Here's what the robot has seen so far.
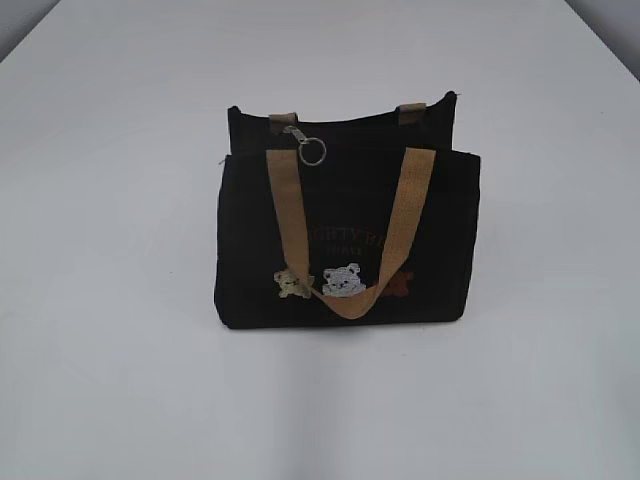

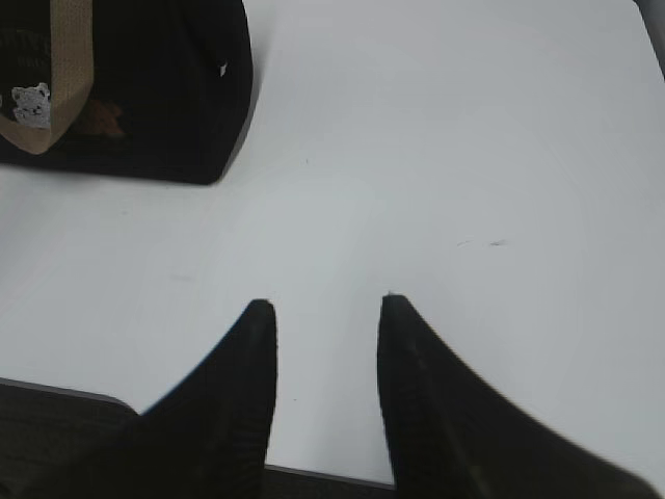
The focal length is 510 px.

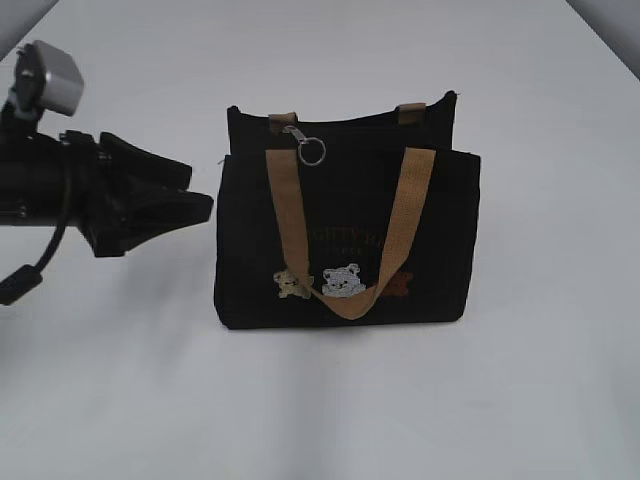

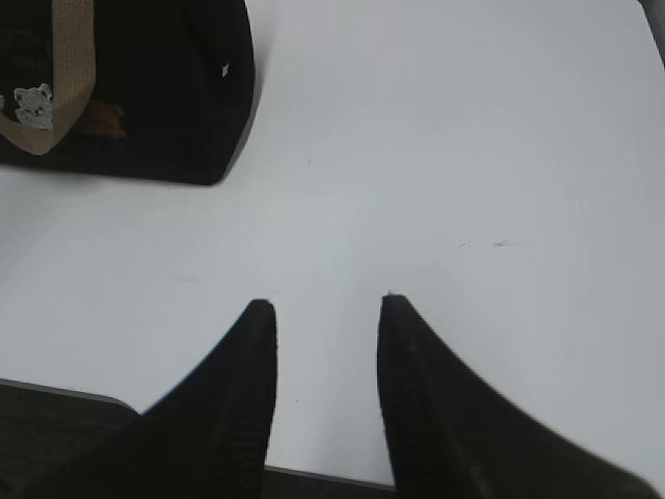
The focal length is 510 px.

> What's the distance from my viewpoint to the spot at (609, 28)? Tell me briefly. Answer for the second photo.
54.5 cm, roughly.
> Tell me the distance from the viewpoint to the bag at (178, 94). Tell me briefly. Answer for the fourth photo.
37.0 cm from the camera.
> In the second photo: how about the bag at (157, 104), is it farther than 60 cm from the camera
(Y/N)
N
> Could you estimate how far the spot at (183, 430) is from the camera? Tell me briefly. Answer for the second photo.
Around 6.9 cm.
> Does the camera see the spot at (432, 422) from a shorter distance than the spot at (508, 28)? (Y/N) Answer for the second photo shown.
Y
